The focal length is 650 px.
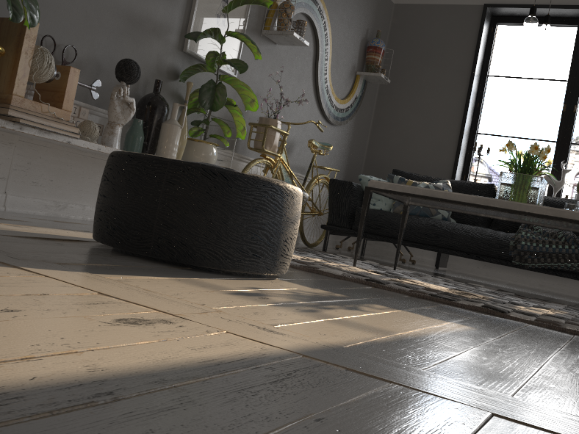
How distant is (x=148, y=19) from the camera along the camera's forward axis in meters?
3.64

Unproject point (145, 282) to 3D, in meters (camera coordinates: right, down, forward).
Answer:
(-0.35, 0.16, 1.61)

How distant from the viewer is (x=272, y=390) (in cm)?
86

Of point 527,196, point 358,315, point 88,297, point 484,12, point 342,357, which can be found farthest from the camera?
point 484,12

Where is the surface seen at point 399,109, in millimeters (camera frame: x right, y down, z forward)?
(1123, -1105, 6612)

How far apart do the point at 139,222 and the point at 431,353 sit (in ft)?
3.49

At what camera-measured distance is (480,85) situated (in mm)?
6449

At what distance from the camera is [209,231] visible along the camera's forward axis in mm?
2043

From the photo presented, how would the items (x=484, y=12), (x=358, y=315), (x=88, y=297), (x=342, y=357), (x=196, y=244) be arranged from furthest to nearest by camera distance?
1. (x=484, y=12)
2. (x=196, y=244)
3. (x=358, y=315)
4. (x=88, y=297)
5. (x=342, y=357)

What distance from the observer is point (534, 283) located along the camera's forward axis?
241 inches

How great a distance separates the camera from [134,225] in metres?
2.07

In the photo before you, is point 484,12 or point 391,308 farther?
point 484,12

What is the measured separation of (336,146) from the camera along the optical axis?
6.11 metres

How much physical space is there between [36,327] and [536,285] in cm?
585

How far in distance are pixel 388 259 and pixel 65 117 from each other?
12.8ft

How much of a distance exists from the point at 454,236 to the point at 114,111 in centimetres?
248

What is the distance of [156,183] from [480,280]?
400 centimetres

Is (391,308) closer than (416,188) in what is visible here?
Yes

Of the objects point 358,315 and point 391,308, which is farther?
point 391,308

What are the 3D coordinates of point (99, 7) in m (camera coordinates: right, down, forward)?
(-0.98, -1.08, 3.33)

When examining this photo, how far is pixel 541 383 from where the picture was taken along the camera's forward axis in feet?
4.17

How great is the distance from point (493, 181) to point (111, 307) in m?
37.1

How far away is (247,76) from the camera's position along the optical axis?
4605 millimetres
